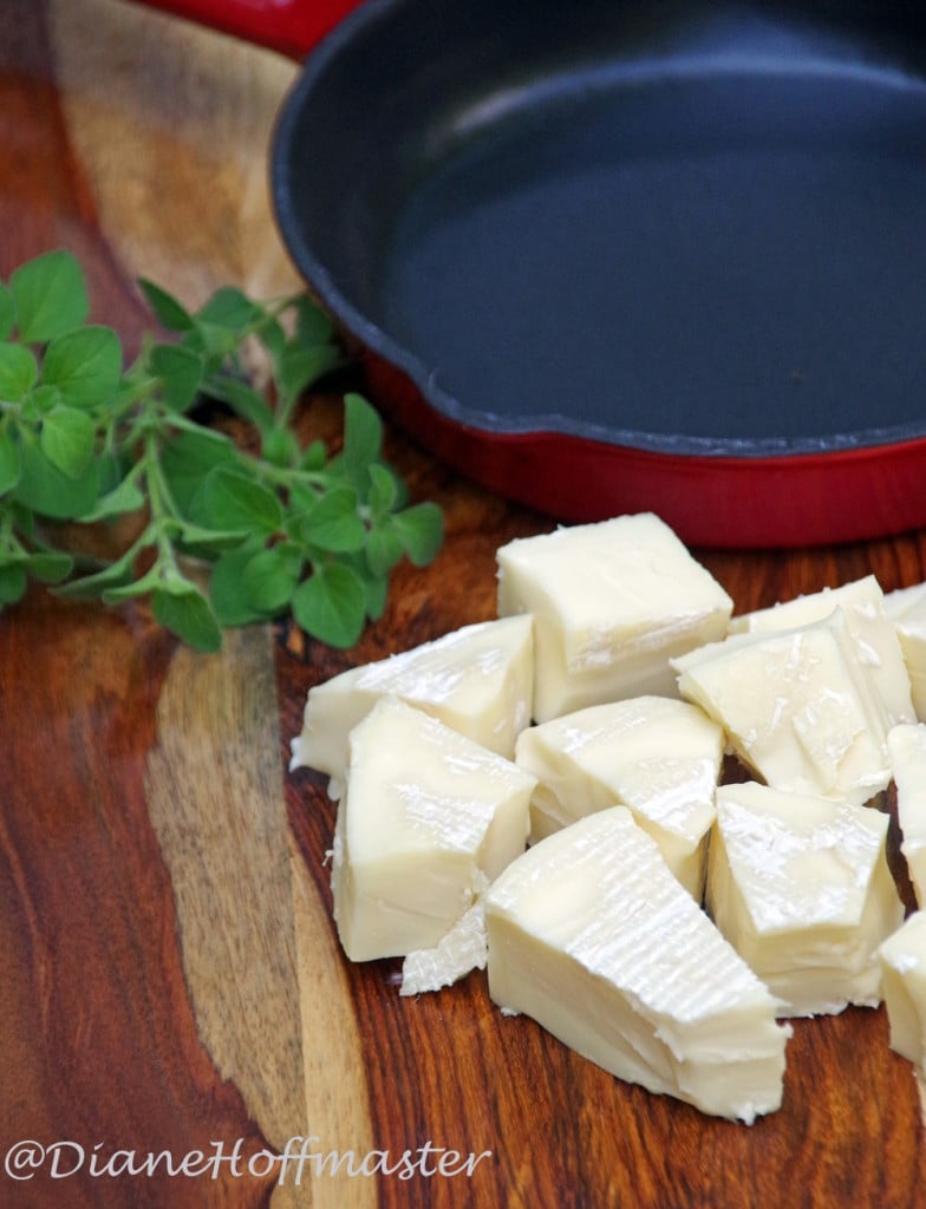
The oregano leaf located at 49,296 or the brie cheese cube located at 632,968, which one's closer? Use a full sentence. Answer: Comparing the brie cheese cube located at 632,968 with the oregano leaf located at 49,296, the nearer to the camera is the brie cheese cube.
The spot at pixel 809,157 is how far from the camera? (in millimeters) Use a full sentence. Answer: Relative to the camera, the spot at pixel 809,157 sits at a depth of 424 mm.
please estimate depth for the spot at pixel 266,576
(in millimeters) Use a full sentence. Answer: In camera coordinates, the spot at pixel 266,576 has a depth of 356 mm.
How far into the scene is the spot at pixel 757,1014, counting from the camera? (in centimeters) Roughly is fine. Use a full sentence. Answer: The camera sees the spot at pixel 757,1014 at a depth of 30 cm.
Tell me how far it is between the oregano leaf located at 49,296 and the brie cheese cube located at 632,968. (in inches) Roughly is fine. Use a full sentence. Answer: The real-world distance between the oregano leaf located at 49,296 and the brie cheese cube located at 632,968 is approximately 5 in.
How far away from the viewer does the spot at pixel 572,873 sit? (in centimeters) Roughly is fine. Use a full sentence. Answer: The camera is separated from the spot at pixel 572,873 by 31 cm.
